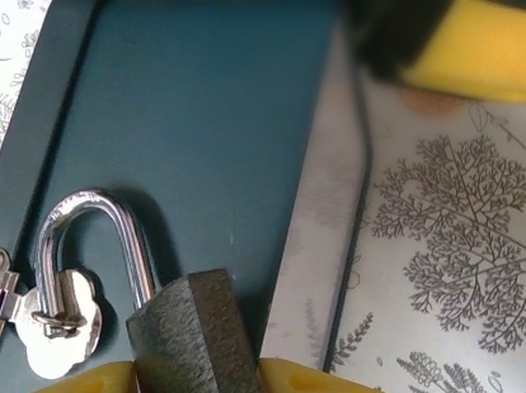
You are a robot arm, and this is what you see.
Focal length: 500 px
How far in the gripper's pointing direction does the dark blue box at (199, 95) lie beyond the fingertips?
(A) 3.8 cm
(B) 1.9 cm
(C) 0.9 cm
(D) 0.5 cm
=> (A) 3.8 cm
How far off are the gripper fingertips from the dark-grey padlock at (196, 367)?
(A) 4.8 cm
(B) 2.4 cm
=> (B) 2.4 cm
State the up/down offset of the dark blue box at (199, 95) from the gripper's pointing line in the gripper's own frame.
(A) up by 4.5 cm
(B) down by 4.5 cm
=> (A) up by 4.5 cm
